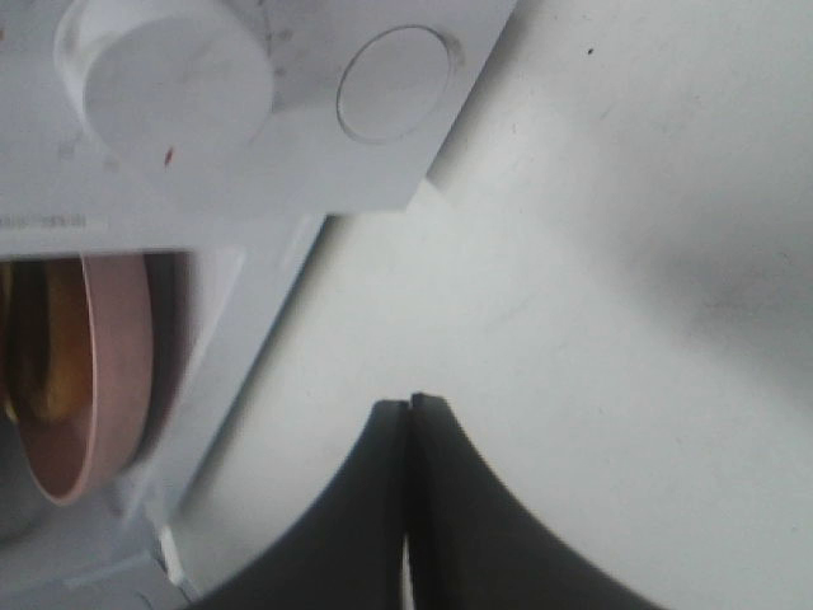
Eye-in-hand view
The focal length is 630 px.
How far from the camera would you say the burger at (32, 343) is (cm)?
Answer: 33.6 centimeters
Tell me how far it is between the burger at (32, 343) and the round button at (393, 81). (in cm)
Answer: 27.2 centimeters
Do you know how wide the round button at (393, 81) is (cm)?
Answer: 3.4 centimeters
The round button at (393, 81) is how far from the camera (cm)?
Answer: 16.5 centimeters
